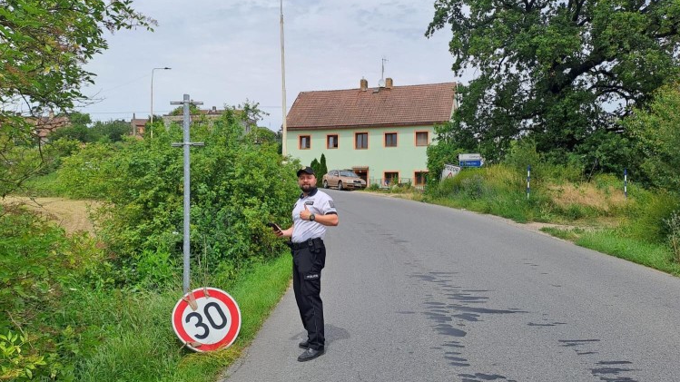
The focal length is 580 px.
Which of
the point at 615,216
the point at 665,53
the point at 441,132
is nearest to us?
the point at 615,216

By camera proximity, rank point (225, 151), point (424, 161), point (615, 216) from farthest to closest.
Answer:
point (424, 161)
point (615, 216)
point (225, 151)

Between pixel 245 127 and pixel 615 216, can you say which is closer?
pixel 245 127

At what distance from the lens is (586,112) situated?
2483 centimetres

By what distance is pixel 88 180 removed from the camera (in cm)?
1083

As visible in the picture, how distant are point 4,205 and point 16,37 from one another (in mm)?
1296

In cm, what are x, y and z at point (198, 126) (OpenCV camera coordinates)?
(-304, -138, 1241)

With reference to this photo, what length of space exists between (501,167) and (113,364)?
21.5 meters

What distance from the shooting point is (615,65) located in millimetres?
23802

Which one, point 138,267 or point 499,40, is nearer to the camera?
point 138,267

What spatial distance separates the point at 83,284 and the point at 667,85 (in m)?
17.7

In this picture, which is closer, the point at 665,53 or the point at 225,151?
the point at 225,151

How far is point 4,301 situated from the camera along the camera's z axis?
3.82 metres

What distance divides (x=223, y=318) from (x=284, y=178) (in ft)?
22.4

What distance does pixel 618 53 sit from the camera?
23.0 meters

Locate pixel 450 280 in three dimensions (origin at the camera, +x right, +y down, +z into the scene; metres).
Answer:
(1.73, 1.41, 8.99)

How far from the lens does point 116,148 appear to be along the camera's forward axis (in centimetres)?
1146

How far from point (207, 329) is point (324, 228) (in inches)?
58.3

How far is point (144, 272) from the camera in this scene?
9453 millimetres

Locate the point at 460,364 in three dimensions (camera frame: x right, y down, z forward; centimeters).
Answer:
(109, 156, 517)

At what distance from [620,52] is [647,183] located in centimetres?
580

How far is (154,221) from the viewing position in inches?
407

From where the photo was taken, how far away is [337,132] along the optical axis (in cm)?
4919
